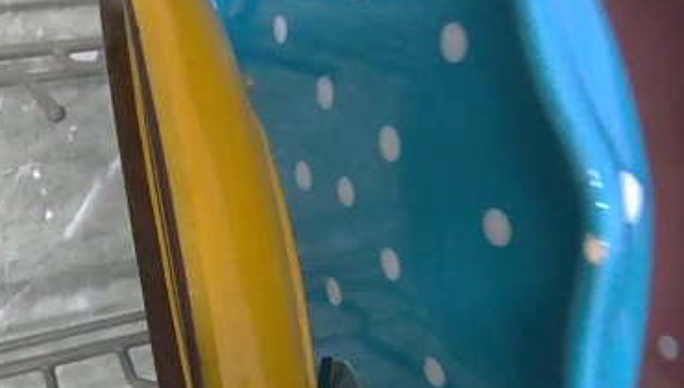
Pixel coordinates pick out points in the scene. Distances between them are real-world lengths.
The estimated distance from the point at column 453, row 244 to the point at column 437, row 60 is 3.8 centimetres.
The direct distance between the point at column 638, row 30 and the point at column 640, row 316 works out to 6.0 centimetres.
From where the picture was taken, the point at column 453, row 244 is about 16.9 centimetres away.
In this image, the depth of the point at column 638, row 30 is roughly 15.9 centimetres.
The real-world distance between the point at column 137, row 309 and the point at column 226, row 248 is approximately 23.4 centimetres.
